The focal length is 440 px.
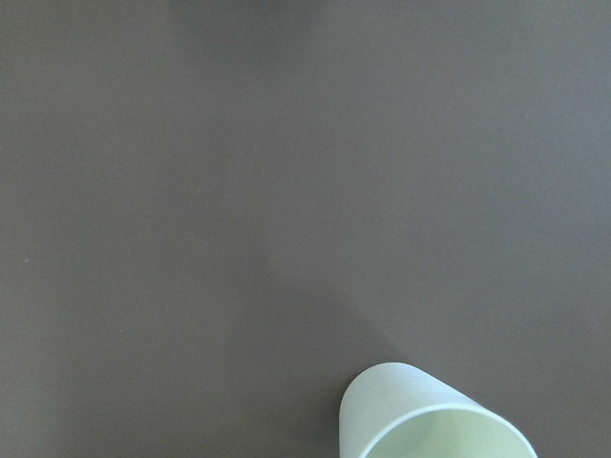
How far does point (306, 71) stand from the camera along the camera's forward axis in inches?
9.26

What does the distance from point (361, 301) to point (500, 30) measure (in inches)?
6.55

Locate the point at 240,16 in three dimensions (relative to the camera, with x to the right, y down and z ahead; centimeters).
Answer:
(-3.4, -11.3, 23.3)

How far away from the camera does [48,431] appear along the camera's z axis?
232mm

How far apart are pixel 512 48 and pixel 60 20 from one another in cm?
23.9

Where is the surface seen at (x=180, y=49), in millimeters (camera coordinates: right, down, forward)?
(-65, -95, 231)

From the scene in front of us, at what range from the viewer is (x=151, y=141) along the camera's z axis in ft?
0.758

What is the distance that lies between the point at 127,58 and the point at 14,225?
0.104m

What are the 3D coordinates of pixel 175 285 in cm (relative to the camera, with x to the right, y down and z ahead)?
(-6.9, 2.9, 23.4)

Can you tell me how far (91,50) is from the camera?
228mm

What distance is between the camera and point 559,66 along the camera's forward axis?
0.244 m

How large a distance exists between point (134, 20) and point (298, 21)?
0.085 meters

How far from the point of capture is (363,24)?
23.7cm

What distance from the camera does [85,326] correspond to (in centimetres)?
23.1

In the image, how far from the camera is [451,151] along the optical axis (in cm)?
24.1

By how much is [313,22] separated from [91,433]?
24.7 centimetres

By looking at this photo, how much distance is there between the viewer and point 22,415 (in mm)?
231

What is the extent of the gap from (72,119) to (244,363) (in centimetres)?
15.5
